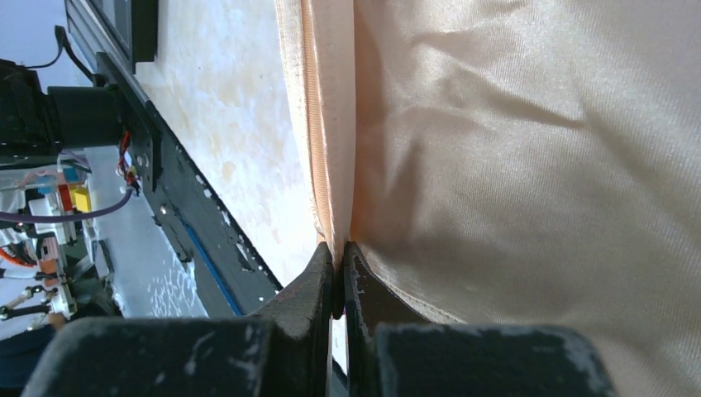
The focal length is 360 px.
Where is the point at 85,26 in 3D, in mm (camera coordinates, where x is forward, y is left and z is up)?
(479, 360, 237)

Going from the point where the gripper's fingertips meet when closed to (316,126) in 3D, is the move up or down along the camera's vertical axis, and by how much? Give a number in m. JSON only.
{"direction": "up", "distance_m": 0.051}

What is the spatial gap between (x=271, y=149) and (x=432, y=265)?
114 millimetres

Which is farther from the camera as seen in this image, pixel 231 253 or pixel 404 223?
pixel 231 253

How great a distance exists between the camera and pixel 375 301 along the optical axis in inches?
3.40

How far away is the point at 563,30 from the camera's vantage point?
89 millimetres

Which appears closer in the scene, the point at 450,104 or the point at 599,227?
the point at 599,227

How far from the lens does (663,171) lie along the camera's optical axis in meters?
0.08

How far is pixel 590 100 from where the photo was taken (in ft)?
0.29

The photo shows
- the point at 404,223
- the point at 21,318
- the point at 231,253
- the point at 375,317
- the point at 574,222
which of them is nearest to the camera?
the point at 375,317

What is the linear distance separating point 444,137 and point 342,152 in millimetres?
47

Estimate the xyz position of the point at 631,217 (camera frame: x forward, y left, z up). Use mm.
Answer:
(87, -69, -4)

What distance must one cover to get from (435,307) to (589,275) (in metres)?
0.06

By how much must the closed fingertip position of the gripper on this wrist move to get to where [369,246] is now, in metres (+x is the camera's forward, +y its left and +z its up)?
(0.009, -0.012, 0.001)

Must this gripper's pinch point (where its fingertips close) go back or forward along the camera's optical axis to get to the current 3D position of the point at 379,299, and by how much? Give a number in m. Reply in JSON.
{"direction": "back", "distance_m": 0.061}

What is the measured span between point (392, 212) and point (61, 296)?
3.29 m

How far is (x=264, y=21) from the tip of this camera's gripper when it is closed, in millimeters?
123

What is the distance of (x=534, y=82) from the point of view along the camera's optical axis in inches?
3.78

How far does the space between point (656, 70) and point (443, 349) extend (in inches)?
3.40

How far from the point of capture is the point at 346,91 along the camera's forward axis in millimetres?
147

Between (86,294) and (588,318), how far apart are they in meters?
3.42

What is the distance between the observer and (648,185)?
8.3cm

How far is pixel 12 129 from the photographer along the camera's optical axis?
306 mm

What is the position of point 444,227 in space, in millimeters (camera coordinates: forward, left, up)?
(127, -33, -9)

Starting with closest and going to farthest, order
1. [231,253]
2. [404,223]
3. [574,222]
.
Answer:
[574,222] < [404,223] < [231,253]

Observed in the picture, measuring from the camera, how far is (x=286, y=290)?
0.09 metres

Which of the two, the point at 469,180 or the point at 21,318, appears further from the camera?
the point at 21,318
